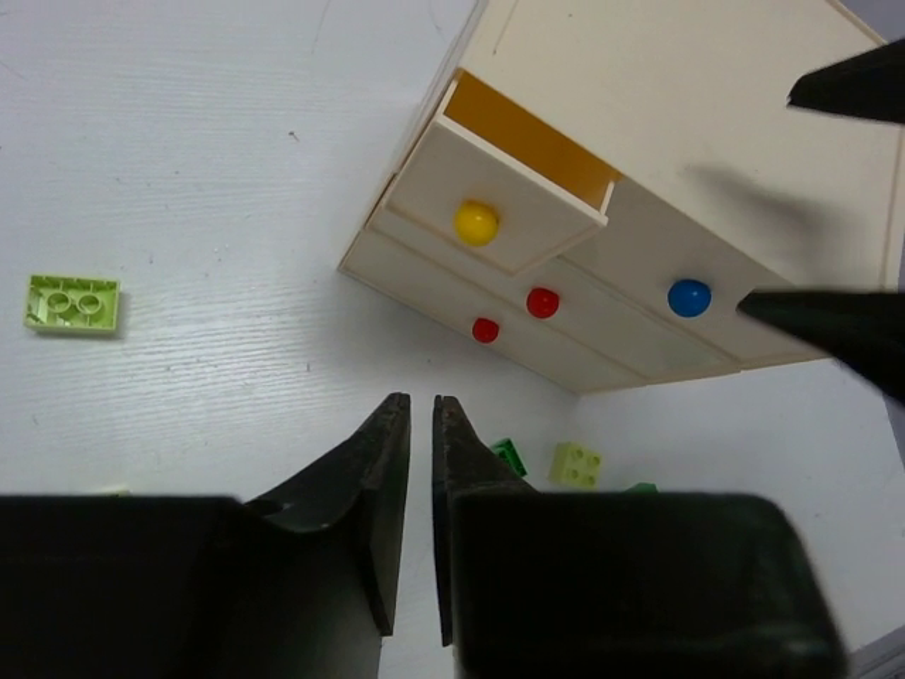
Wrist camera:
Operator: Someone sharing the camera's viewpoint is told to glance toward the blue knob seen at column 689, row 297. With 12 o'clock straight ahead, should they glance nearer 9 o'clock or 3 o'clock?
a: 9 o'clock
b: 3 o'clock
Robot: b: 3 o'clock
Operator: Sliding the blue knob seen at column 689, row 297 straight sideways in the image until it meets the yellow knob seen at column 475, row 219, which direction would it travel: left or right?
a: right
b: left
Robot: b: left
